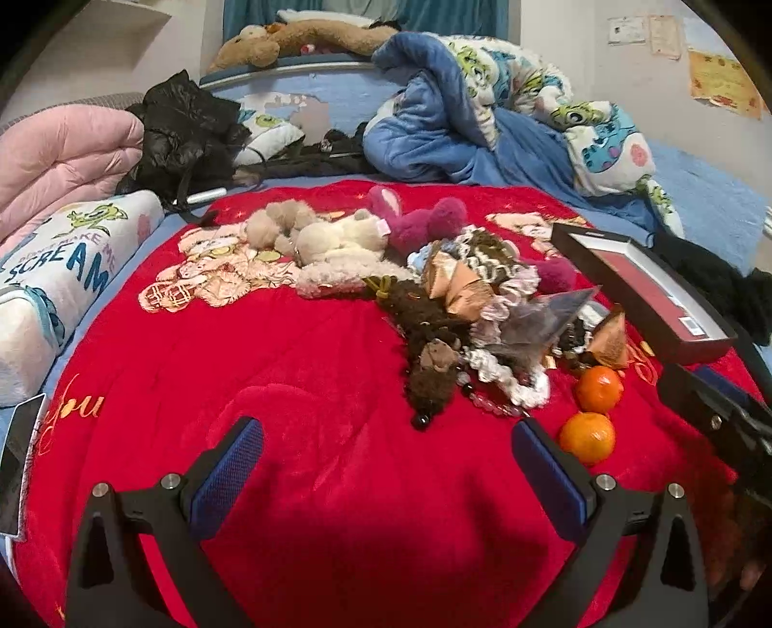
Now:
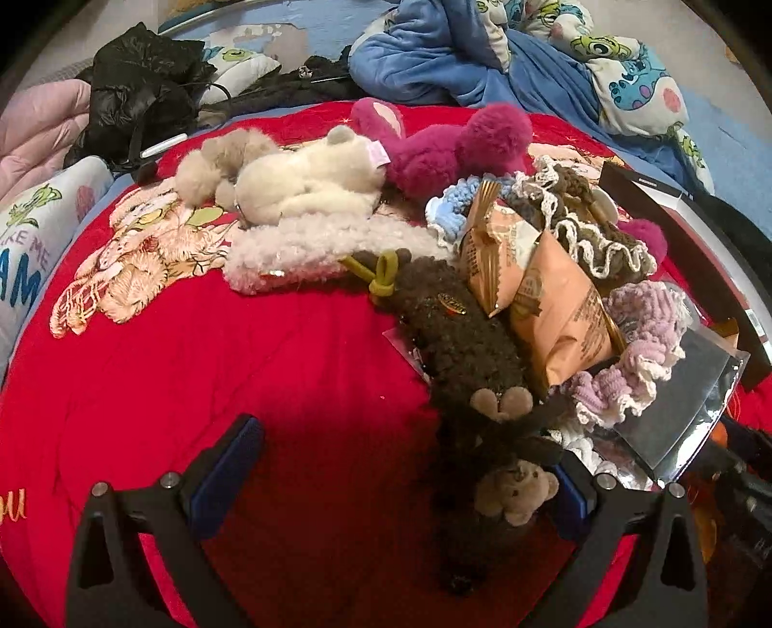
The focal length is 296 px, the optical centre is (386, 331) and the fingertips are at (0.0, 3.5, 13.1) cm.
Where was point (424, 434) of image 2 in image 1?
[401, 358]
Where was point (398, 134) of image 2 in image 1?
[396, 214]
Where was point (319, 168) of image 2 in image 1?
[349, 234]
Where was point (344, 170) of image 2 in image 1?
[364, 236]
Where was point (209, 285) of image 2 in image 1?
[282, 292]
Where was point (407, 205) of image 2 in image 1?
[398, 257]
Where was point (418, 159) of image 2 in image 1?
[406, 231]
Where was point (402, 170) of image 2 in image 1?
[397, 237]
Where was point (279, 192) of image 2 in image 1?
[326, 246]
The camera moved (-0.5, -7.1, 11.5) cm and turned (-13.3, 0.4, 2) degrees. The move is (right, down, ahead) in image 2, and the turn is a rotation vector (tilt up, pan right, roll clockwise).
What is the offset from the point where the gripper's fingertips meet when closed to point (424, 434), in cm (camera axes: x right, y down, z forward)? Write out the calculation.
In image 1: (401, 358)
Lens distortion: small
Corrected for the turn = (401, 358) rotated by (13.3, -0.4, -2) degrees = (399, 288)
Shift in y = 288 - 434 = -146 px
Pixels from centre = 288 - 331 = -43 px
Depth = (focal length × move down - pixels from centre × move ahead) / shift = (296 × (-7.1) - (-43) × 11.5) / (-146) = (-2101.6 - (-494.5)) / (-146) = -1607.1 / (-146) = 11.0 cm
Right of the camera ≈ 1.5 cm
Down from the camera ≈ 4.0 cm
Offset = (right, down, depth) - fingertips = (1.5, 4.0, 11.0) - (0.0, 3.5, 13.1) = (1.5, 0.5, -2.1) cm
Between the fingers? yes
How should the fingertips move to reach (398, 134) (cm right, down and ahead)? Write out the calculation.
In image 1: (396, 214)
Lens distortion: too large to triangulate
Estimated depth ≈ 19.8 cm
Right of the camera ≈ 0.9 cm
Down from the camera ≈ -15.7 cm
Offset = (right, down, depth) - fingertips = (0.9, -15.7, 19.8) - (0.0, 3.5, 13.1) = (0.9, -19.2, 6.7) cm
Between the fingers? no
